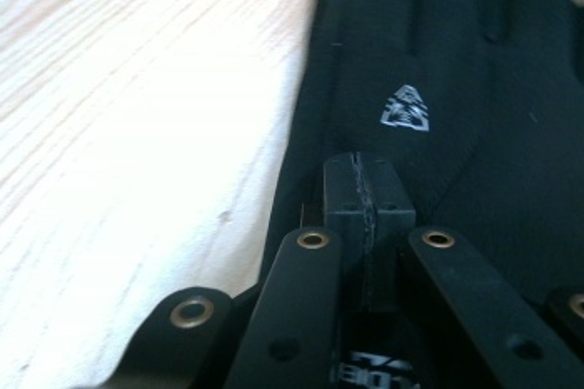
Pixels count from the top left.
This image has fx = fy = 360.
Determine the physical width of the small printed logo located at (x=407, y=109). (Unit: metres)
0.014
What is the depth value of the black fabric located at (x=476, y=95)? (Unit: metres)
0.134
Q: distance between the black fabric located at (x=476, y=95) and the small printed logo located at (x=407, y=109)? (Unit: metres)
0.031
